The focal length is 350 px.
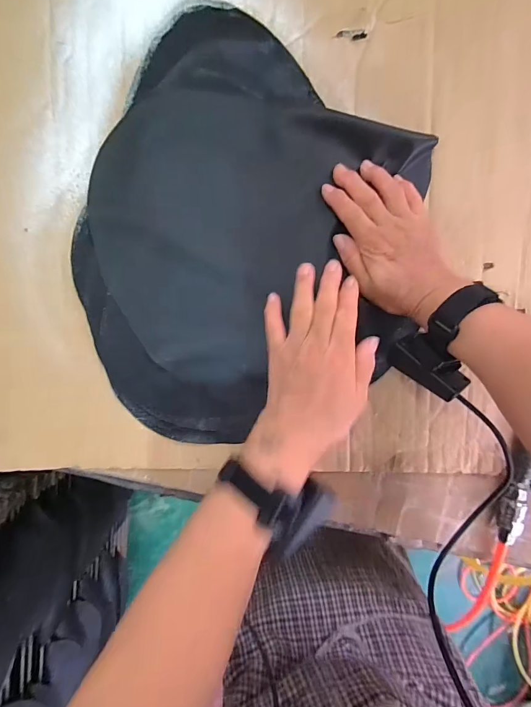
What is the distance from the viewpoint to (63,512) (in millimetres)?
676

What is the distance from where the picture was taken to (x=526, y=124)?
33.5cm

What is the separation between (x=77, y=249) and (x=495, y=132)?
441mm

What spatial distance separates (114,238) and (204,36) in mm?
226

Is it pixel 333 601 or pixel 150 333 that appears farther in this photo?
pixel 333 601

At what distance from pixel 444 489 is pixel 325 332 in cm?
24.0

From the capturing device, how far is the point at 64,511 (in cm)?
68.1

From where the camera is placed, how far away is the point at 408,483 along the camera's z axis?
39.1cm

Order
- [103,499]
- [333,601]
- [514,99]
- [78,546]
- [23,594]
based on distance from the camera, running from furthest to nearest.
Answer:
[103,499] > [78,546] > [23,594] > [333,601] > [514,99]

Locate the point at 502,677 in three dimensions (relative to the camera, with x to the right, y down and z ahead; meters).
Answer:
(0.767, 1.047, 1.194)

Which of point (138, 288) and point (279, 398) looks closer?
point (279, 398)

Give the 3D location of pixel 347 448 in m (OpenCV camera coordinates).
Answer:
(0.089, 0.103, 0.388)

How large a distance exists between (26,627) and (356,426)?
25.85 inches

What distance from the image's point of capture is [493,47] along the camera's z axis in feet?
1.083

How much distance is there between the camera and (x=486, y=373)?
10.72 inches

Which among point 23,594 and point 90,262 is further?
point 23,594

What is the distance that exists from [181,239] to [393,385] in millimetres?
269

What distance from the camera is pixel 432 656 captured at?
17.31 inches

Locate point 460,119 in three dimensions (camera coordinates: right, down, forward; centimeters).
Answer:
(19.4, -23.3, 34.0)

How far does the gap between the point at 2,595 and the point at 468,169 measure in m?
0.816

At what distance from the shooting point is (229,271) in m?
0.362

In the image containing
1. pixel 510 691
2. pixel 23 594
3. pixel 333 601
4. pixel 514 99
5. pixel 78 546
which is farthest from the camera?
pixel 510 691

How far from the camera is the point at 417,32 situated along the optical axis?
338mm
